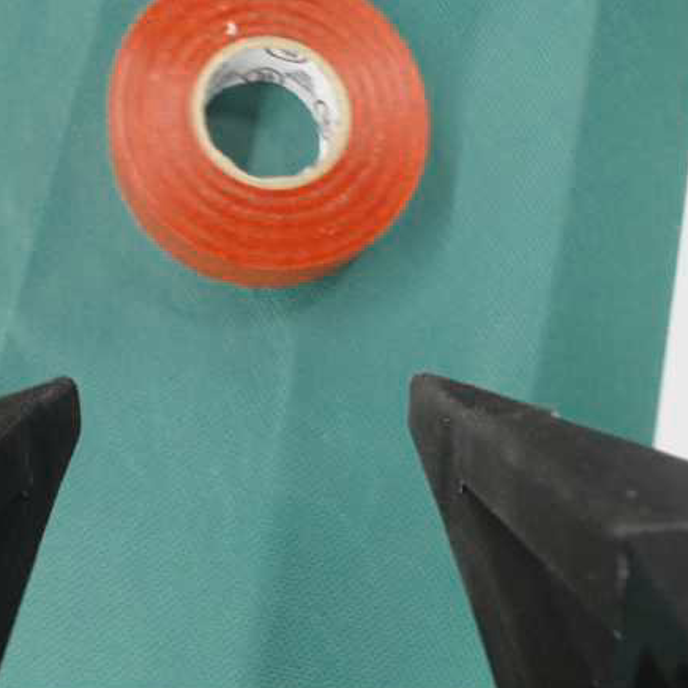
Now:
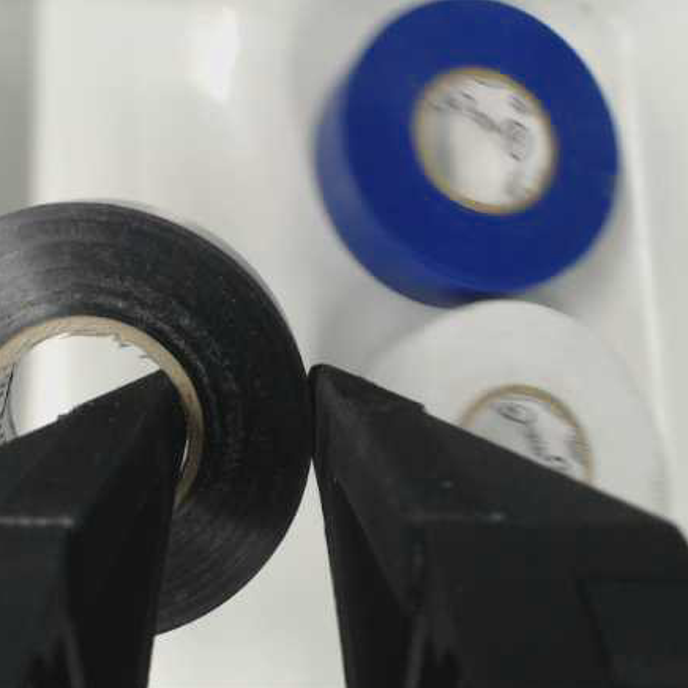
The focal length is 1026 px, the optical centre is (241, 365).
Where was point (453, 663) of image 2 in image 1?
on the gripper
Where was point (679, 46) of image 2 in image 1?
out of view
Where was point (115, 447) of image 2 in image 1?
on the gripper
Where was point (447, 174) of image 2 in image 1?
out of view
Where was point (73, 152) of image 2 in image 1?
out of view
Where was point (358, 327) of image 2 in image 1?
out of view
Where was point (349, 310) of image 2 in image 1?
out of view
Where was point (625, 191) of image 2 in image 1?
out of view
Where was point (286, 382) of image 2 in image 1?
moved
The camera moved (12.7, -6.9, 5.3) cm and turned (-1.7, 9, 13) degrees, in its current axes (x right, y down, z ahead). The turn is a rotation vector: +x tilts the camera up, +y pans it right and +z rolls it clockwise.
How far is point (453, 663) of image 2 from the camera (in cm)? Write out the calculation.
Same point in image 1: it moves with the camera, so can't triangulate
Depth ≈ 8.1 cm
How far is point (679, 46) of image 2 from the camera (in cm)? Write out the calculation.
Same point in image 1: out of view, so can't triangulate
Depth ≈ 27.2 cm
